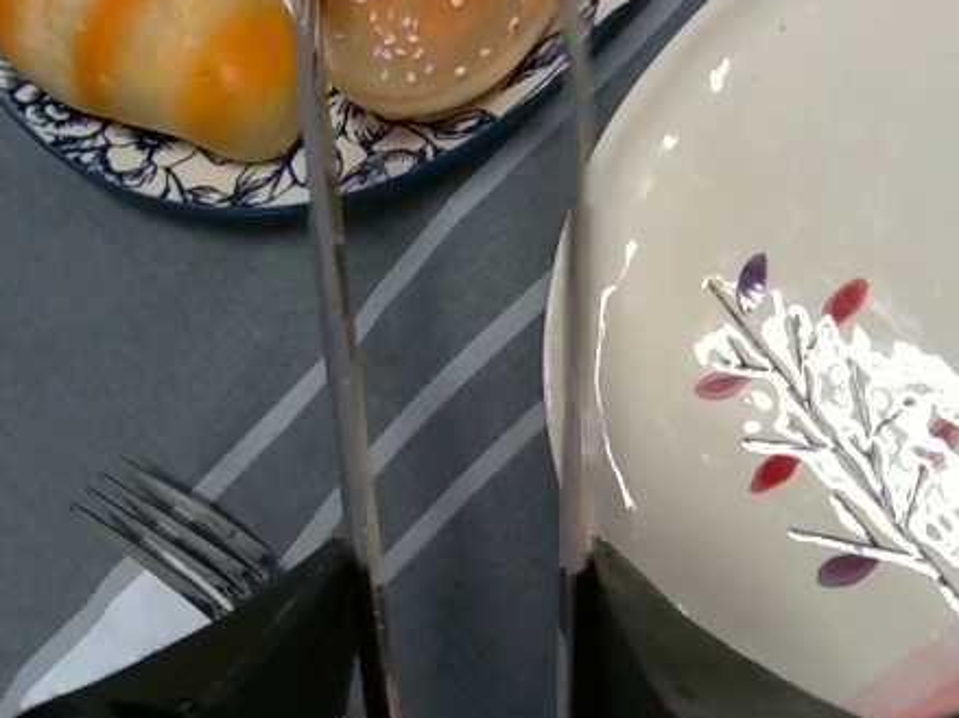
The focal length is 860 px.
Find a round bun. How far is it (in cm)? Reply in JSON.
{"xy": [431, 12], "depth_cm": 17.4}
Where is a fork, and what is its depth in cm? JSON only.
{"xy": [208, 557], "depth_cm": 22.8}
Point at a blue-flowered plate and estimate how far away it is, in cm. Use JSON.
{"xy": [145, 164], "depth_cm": 21.9}
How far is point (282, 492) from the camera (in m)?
0.224
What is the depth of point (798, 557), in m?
0.190
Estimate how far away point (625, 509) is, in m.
0.198
